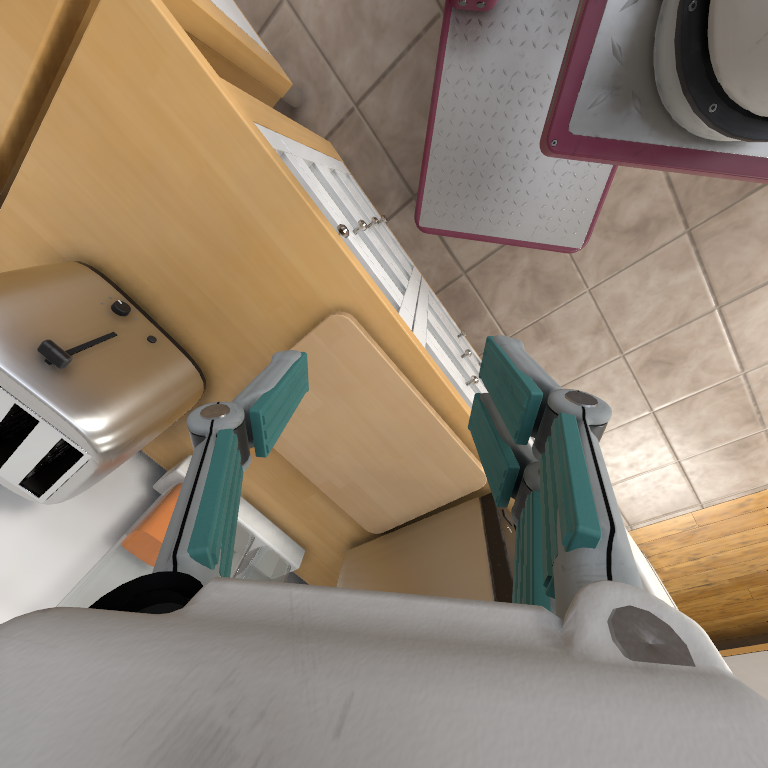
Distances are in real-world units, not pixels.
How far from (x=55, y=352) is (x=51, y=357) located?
0.010 meters

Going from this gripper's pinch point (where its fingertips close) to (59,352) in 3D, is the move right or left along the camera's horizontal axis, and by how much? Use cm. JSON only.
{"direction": "left", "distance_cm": 39.4}

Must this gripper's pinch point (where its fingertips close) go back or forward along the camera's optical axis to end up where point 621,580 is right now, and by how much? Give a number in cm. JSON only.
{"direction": "back", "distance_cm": 8.2}

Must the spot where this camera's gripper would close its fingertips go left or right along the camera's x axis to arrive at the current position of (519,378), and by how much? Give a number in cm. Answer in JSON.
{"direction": "right", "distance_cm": 3.8}

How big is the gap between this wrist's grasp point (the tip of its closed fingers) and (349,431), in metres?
0.483

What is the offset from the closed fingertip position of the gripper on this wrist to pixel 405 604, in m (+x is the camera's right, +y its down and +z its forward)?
(0.000, 0.023, -0.090)

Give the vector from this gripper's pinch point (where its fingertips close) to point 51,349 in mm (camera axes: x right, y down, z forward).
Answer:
(-400, -45, 266)

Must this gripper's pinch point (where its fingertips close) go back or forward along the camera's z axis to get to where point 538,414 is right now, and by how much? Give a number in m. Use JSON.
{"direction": "back", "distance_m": 0.031}

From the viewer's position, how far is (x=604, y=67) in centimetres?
25.5

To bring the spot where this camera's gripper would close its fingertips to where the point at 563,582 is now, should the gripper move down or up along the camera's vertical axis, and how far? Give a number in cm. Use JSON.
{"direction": "down", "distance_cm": 2.6}

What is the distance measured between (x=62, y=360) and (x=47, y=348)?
0.064 feet

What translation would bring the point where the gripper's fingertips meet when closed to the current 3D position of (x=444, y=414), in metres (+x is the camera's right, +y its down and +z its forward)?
(0.103, 0.049, 0.451)

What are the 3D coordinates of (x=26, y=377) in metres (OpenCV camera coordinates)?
(-0.421, -0.008, 0.391)

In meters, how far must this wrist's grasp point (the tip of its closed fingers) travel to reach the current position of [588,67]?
0.318

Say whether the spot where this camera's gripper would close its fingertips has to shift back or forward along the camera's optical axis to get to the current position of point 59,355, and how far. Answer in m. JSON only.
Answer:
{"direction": "forward", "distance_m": 0.269}

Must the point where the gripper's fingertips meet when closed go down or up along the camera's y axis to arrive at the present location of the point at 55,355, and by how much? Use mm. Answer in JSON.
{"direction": "up", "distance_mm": 38}

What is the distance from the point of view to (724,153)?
27.0cm

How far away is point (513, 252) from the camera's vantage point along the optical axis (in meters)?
1.257

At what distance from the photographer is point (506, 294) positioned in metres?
1.333
